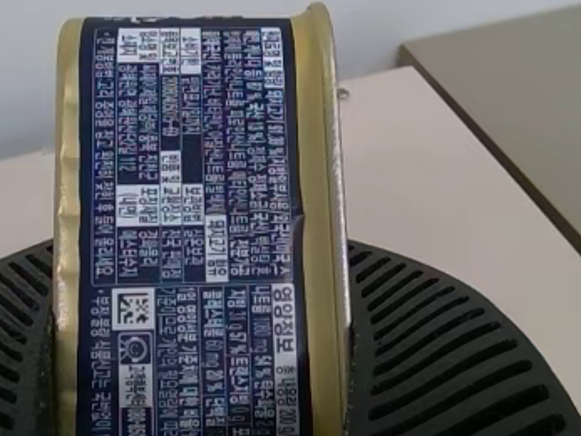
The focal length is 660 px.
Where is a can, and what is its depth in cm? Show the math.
Pixel: (198, 270)
Opposite edges: (53, 261), (343, 257)
Span in the image = sqrt((343 - 53)^2 + (261 - 257)^2) = 290 px
Real span: about 4.5 cm
Depth = focal length * real span / span in the image = 660 * 4.5 / 290 = 10.2 cm
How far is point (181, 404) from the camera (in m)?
0.10
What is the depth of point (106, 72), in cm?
10.5
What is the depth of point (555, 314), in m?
0.44
